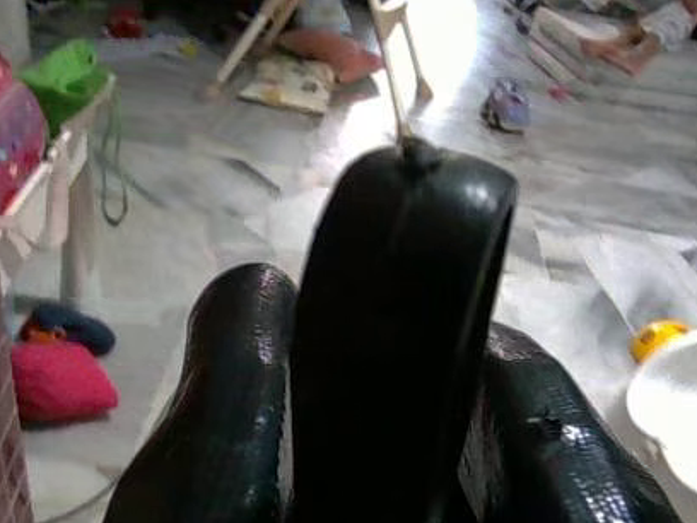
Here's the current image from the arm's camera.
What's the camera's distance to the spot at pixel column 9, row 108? Roughly 805 mm.
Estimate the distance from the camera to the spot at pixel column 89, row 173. Roughly 1077 mm.
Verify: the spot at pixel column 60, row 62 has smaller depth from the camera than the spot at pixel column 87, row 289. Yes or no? Yes.
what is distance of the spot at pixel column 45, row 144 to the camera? Roughly 899 mm.
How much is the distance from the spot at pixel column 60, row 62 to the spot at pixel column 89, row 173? Roughly 171 mm.
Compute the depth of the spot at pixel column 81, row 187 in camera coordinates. Roughly 1077 mm.
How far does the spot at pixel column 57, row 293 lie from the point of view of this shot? Roughly 1237 mm.
